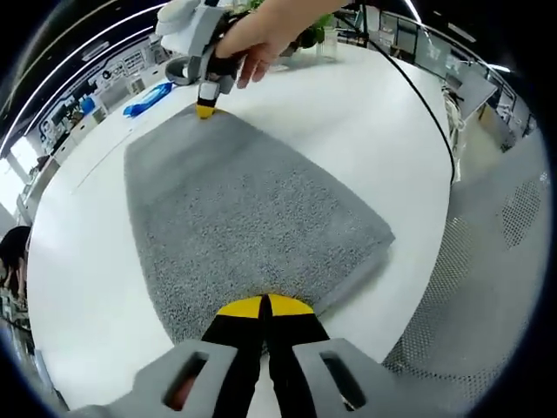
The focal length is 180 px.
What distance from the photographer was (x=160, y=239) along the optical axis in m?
0.143

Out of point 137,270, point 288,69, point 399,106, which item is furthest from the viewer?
point 288,69

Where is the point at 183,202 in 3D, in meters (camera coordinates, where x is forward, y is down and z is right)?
(0.161, -0.009, -0.085)

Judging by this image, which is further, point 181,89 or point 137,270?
point 181,89

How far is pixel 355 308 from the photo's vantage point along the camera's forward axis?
114 mm

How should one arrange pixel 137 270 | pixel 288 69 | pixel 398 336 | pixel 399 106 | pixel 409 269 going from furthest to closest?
pixel 288 69 > pixel 399 106 > pixel 137 270 > pixel 409 269 > pixel 398 336

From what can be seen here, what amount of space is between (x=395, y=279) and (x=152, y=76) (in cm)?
291.4

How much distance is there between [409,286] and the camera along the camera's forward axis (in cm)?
11.4

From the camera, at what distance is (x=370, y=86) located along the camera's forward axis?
0.324 metres

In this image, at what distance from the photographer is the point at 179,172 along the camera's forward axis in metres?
0.184

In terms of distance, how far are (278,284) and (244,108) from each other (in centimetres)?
28.2

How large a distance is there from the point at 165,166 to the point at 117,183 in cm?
12.8

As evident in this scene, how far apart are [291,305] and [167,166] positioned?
0.204m

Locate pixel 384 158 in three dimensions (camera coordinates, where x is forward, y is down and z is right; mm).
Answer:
(189, -66, 137)

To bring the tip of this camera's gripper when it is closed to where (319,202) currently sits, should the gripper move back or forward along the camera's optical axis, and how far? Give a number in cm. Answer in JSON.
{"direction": "forward", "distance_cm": 2.0}

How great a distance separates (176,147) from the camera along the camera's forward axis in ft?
0.706

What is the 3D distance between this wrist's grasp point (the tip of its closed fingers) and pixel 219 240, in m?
0.049

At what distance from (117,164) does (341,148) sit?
0.391m

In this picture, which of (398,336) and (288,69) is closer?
(398,336)

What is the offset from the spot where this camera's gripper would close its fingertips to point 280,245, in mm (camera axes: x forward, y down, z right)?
(4, -27, 8)

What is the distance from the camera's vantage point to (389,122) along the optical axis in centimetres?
23.2

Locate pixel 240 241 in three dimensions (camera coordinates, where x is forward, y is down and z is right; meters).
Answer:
(0.134, 0.022, -0.024)

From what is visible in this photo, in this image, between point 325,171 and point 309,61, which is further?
point 309,61

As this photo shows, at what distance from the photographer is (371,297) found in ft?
0.381

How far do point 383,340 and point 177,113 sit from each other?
43.1 centimetres

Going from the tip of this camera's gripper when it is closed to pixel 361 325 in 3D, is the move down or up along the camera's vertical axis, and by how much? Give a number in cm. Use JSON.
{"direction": "down", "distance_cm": 3.3}

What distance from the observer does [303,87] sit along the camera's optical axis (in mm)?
314
